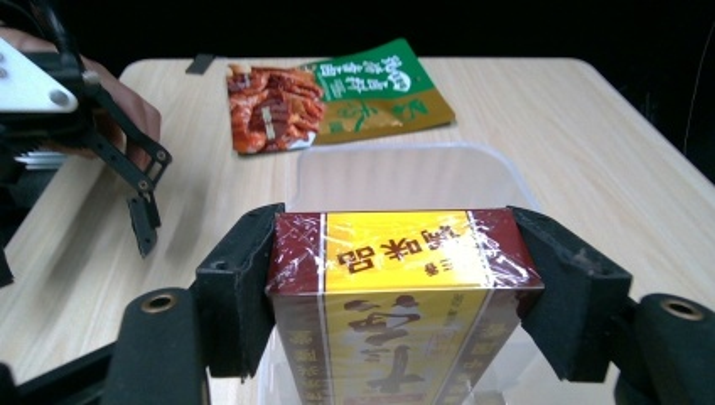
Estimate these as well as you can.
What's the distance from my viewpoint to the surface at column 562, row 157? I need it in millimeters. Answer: Around 366 mm.
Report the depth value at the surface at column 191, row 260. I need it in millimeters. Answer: Around 269 mm.
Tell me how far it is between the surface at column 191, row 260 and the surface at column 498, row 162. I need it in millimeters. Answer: Around 222 mm.
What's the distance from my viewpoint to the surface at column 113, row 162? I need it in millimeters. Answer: Around 227 mm.
